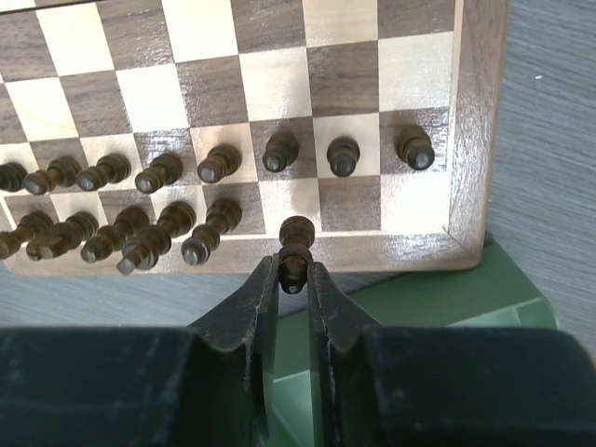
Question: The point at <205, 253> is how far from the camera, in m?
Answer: 0.155 m or so.

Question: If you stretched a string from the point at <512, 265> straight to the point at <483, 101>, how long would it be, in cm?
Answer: 8.3 cm or so.

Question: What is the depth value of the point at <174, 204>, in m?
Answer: 0.195 m or so.

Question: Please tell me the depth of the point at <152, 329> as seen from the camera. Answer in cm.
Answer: Its depth is about 3.4 cm.

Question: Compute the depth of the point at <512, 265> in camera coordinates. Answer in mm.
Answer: It's 182 mm away.

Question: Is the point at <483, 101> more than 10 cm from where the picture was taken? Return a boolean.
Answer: true

